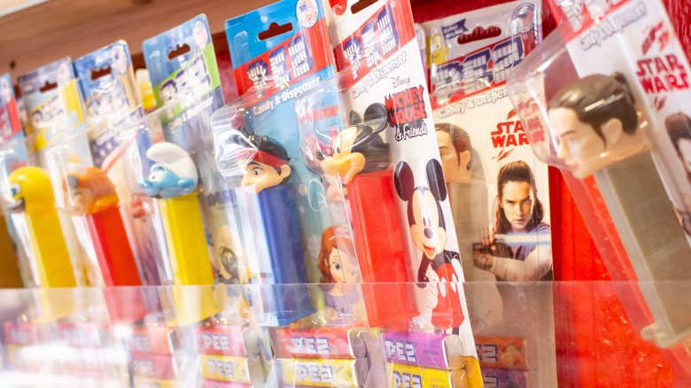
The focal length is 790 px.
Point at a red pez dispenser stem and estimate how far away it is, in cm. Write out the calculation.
Pixel: (379, 249)
Edges: (368, 173), (390, 323)
Apparent size = sqrt((390 - 368)^2 + (323 - 173)^2) = 152 px
Actual size: about 7.4 cm
Depth = focal length * actual size / apparent size = 790 * 7.4 / 152 = 38.5 cm
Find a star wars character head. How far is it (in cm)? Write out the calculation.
Pixel: (594, 123)
Edges: (588, 175), (601, 74)
Apparent size = sqrt((601 - 588)^2 + (175 - 74)^2) = 102 px
Actual size: about 3.9 cm
Depth = focal length * actual size / apparent size = 790 * 3.9 / 102 = 30.2 cm
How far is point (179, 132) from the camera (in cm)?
46.2
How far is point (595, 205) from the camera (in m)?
0.328
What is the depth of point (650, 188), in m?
0.315
